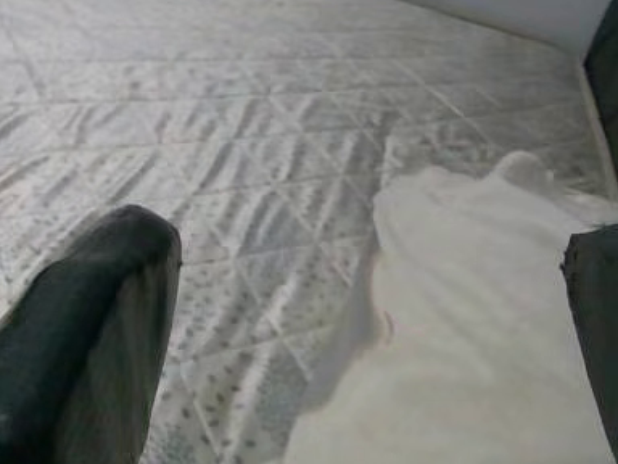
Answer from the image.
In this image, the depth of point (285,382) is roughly 552 millimeters.
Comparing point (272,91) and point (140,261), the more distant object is point (272,91).
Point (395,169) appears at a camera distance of 835 millimeters.
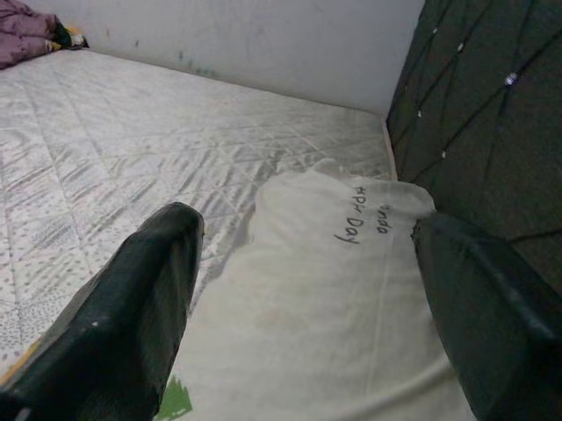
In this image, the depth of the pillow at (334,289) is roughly 400 millimeters.
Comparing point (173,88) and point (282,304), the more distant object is point (173,88).
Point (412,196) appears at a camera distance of 625 millimeters.
